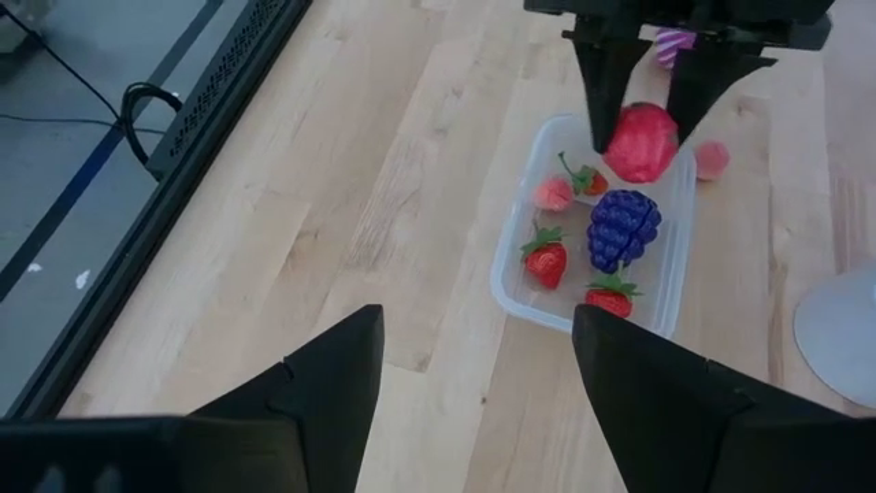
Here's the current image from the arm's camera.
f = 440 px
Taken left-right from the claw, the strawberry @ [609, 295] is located 10.8 cm to the right.
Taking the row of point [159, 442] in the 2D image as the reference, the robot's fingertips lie above it.
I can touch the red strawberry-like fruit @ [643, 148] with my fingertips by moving 11.5 cm to the right, 2.2 cm up and 18.4 cm forward.
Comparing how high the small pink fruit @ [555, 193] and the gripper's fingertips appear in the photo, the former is higher.
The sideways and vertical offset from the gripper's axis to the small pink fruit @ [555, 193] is 8.0 cm to the right and 2.3 cm down.
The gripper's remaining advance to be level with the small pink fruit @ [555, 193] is 25.5 cm.
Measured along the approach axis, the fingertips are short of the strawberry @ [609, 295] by 18.8 cm.
